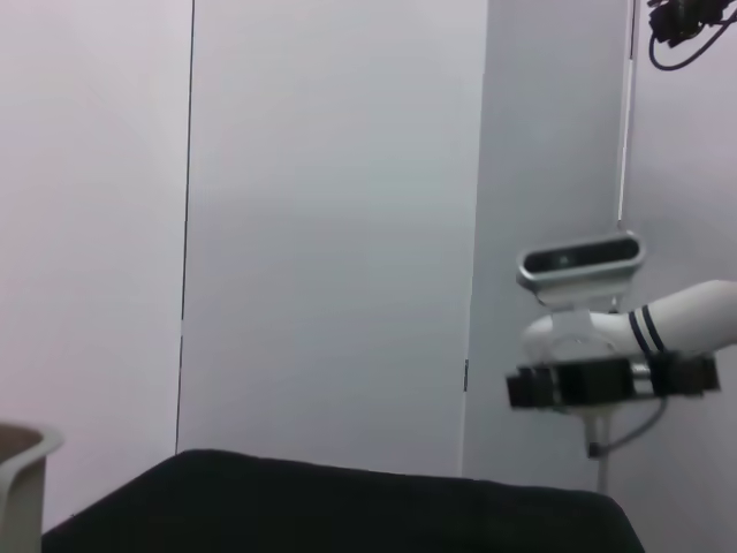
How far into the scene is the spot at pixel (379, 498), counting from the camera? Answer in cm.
80.9 cm.
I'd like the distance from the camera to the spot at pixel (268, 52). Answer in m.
0.927 m.
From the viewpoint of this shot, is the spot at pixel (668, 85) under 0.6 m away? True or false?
False.
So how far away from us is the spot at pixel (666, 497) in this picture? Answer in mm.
1198 mm.
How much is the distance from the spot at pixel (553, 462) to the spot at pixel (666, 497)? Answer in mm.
271 mm.
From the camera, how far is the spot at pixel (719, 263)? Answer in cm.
113.3 cm.
